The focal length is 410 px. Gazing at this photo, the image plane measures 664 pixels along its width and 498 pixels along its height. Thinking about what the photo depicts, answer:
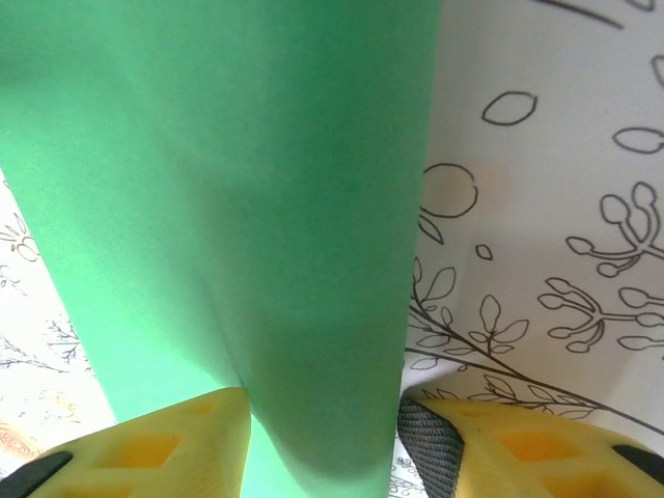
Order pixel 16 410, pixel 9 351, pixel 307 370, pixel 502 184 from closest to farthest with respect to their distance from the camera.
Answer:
pixel 502 184, pixel 307 370, pixel 9 351, pixel 16 410

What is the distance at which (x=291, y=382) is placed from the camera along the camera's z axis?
0.082m

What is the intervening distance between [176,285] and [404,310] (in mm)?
47

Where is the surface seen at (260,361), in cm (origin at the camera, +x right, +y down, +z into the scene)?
(-1.5, 2.3, 8.3)

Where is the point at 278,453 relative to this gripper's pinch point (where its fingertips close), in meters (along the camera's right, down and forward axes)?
(-0.015, 0.016, 0.009)

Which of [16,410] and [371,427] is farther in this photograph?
[16,410]

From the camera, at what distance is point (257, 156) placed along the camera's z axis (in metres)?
0.060

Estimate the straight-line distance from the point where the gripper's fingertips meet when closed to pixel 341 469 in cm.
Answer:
1.6

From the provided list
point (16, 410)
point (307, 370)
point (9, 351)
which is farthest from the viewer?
point (16, 410)

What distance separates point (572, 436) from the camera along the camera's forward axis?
0.215 feet

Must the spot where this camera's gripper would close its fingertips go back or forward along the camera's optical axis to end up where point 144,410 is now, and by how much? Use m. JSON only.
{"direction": "forward", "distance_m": 0.024}

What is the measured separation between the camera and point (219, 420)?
7.3 centimetres

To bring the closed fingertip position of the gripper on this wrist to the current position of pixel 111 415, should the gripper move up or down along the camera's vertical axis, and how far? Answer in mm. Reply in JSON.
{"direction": "down", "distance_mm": 18}

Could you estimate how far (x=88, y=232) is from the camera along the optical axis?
0.272ft

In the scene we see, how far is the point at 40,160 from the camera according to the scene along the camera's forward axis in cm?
7.6

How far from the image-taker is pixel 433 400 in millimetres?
82

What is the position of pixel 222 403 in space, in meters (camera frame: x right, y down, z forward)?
(-0.022, 0.030, 0.079)

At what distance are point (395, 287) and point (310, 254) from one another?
16 mm

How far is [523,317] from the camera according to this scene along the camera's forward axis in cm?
6.7

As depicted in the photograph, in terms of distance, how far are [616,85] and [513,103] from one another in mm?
11

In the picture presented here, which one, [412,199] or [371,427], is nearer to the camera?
[412,199]

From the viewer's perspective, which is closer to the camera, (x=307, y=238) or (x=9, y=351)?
(x=307, y=238)

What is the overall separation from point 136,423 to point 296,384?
1.17 inches

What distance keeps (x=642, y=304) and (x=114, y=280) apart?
9.9 cm

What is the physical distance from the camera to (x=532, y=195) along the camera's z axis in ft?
0.184

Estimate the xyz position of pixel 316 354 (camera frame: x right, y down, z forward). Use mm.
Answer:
(-3, 20, 76)

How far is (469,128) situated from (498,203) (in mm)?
12
